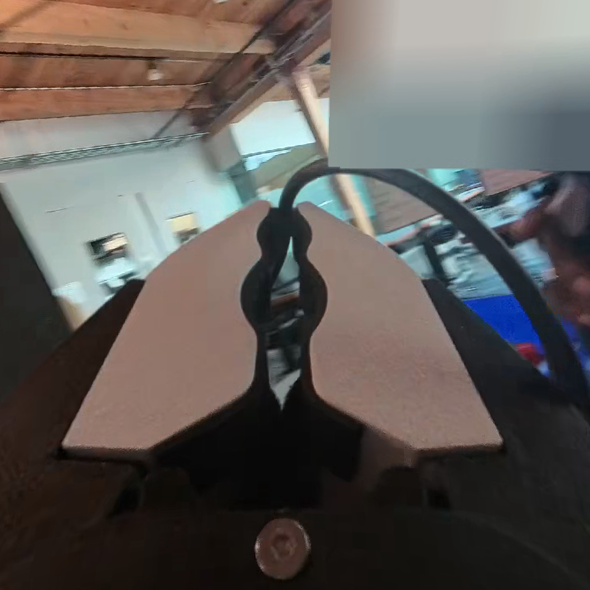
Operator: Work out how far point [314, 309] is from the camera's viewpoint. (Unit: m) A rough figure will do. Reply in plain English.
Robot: The distance from the camera to point [314, 309] is 0.10 m.
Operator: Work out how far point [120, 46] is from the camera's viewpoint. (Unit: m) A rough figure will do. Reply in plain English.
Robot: The distance from the camera to point [120, 46] is 3.55 m.
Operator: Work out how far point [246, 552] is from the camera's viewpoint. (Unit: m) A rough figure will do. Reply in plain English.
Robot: The distance from the camera to point [246, 552] is 0.05 m.
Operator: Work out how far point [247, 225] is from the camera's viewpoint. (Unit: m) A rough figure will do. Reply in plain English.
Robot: The distance from the camera to point [247, 225] is 0.11 m.
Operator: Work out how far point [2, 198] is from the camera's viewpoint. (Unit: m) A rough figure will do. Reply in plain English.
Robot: The distance from the camera to point [2, 198] is 0.74 m.
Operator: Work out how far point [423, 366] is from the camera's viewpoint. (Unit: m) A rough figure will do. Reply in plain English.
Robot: The distance from the camera to point [423, 366] is 0.08 m.
